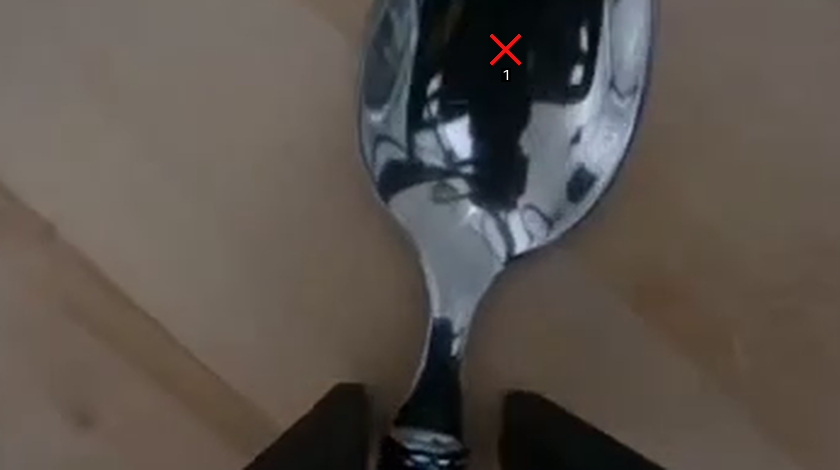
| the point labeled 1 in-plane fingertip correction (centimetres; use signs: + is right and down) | [+0.5, -5.1] |
